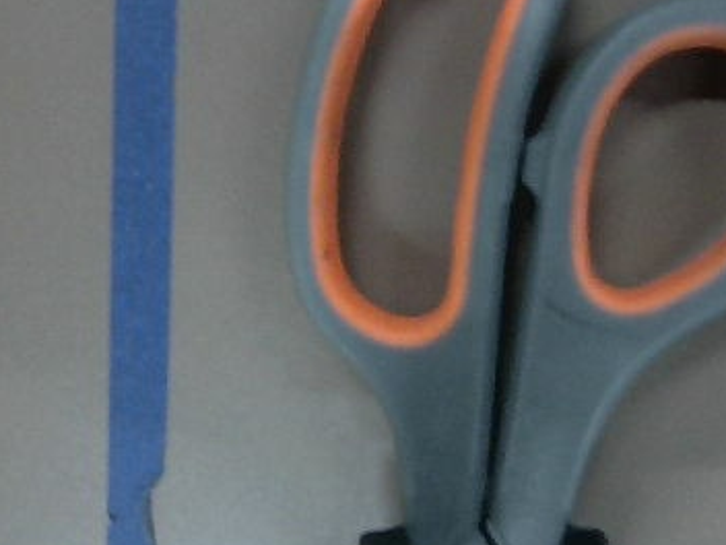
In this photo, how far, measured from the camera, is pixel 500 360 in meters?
0.144

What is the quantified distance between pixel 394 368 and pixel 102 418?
2.09 inches

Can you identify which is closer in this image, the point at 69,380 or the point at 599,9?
the point at 599,9

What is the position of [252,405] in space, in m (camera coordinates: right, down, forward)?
(-0.018, 0.022, 0.160)

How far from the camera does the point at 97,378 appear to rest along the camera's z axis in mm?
162

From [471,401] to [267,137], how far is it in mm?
52

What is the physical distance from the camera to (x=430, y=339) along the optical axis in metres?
0.141

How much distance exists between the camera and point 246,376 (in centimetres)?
15.9

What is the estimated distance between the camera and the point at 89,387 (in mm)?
163

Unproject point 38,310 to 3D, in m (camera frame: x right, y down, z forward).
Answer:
(-0.053, 0.006, 0.161)

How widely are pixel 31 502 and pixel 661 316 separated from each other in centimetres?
11.0

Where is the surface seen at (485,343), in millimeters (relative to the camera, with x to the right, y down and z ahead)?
(18, 10, 140)

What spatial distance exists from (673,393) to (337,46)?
2.98 inches

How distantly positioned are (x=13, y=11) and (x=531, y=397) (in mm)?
99

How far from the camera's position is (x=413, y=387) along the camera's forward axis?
0.144 m

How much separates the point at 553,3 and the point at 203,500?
3.89 inches

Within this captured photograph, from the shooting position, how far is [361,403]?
158 mm

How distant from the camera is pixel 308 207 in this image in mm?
145

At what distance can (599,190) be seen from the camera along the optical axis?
0.142 metres
